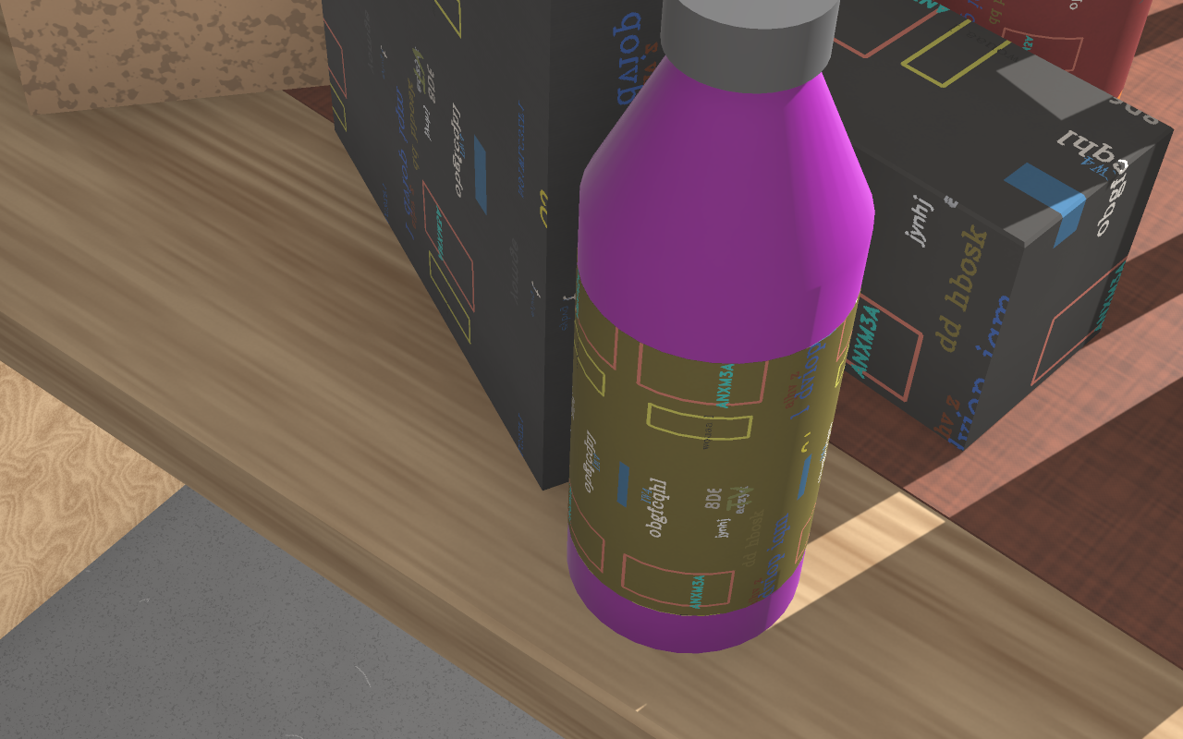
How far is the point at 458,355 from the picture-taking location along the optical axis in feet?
1.435

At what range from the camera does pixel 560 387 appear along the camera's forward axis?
38.0 centimetres

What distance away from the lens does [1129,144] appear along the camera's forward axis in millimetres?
392

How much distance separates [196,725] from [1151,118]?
3.209 feet

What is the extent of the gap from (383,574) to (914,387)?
14.2 cm

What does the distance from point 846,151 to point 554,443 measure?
0.124 m

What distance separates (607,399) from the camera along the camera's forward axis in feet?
1.072

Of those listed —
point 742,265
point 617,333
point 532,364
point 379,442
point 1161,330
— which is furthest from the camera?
point 1161,330

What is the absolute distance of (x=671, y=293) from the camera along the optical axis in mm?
295

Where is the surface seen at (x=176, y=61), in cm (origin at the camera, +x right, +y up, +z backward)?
(-12.6, 9.4, -49.7)

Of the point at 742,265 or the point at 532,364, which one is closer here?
the point at 742,265

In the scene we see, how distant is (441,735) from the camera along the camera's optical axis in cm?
121.6

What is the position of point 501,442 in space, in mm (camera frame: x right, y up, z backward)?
(-23, -19, -417)

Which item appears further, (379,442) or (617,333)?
(379,442)

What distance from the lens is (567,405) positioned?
15.17 inches

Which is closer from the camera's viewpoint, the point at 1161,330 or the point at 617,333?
the point at 617,333

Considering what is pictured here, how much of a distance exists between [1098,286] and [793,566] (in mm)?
121

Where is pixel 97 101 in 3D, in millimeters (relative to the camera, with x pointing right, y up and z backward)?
(-151, 82, -501)

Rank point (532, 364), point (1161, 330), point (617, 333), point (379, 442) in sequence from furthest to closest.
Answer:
point (1161, 330), point (379, 442), point (532, 364), point (617, 333)

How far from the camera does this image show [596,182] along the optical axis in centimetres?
30.5

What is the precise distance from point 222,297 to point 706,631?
0.170 m

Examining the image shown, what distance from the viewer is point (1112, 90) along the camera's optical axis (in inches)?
17.72
